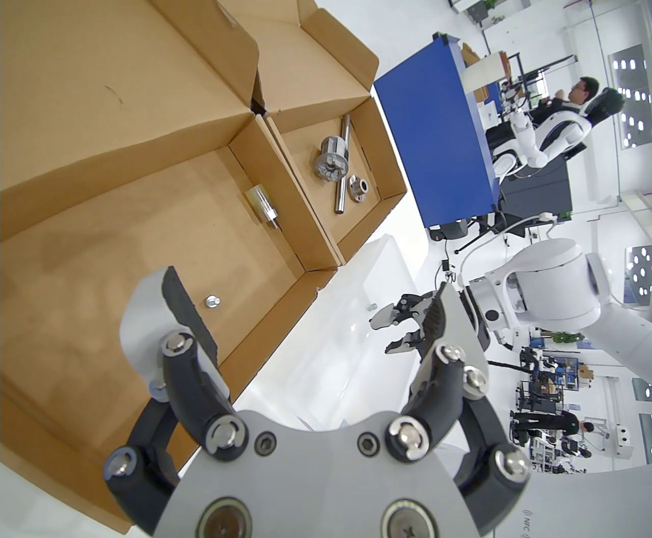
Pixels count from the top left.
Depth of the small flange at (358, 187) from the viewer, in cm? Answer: 48.6 cm
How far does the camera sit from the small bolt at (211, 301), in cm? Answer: 25.8 cm
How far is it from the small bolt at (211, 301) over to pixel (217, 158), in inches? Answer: 6.9 in
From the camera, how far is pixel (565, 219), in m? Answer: 4.336 m
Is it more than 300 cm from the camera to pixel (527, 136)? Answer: nope
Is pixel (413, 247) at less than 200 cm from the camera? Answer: yep
